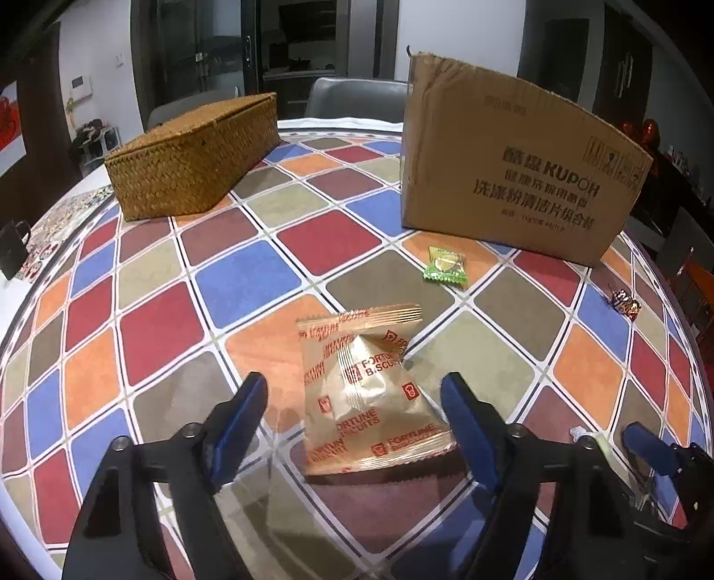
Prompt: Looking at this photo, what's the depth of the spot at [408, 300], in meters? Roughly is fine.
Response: Depth: 0.18 meters.

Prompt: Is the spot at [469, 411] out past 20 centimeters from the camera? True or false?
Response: false

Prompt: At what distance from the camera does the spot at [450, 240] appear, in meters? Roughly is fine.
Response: Depth: 0.22 meters.

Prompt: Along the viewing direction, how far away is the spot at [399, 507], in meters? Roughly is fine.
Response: About 0.10 meters from the camera.

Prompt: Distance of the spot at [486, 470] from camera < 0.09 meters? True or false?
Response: true

